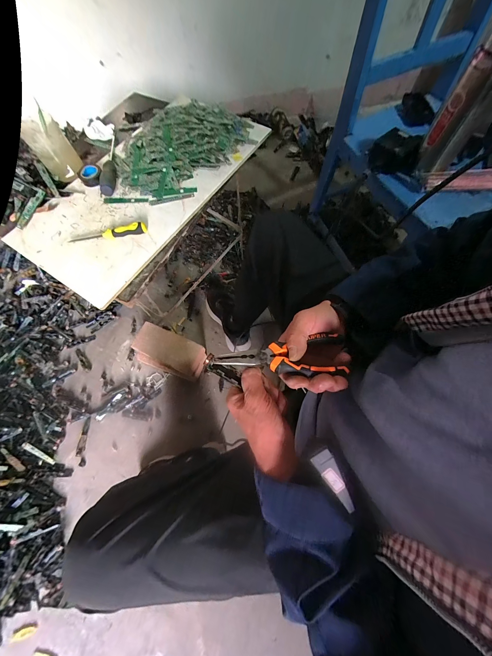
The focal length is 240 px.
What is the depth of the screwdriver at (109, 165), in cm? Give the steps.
Edges: (114, 133), (106, 197)
Real size across the line of sight ≈ 14.7 cm
Apparent size = √((114 - 106)² + (197 - 133)²) = 64 px
Distance = focal length × real size / apparent size = 240 × 14.7 / 64 = 55.1 cm
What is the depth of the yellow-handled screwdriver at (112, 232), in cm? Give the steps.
Edges: (70, 239), (147, 227)
Real size across the line of sight ≈ 15.6 cm
Apparent size = √((147 - 70)² + (239 - 227)²) = 78 px
Distance = focal length × real size / apparent size = 240 × 15.6 / 78 = 48.0 cm
